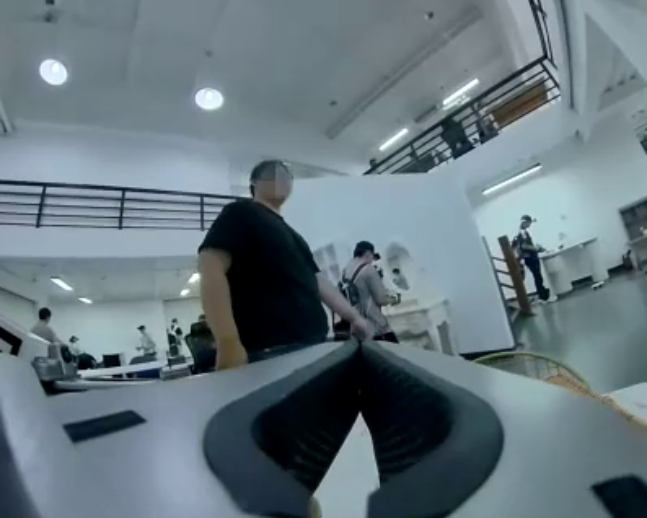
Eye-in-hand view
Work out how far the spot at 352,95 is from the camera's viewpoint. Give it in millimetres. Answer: about 5593 millimetres
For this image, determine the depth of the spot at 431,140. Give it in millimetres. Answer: about 4213 millimetres
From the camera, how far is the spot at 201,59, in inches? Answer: about 154.1 inches
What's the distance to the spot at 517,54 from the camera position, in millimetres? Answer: about 3334 millimetres
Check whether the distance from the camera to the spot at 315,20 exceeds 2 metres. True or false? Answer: true
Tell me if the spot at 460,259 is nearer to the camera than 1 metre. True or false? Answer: false
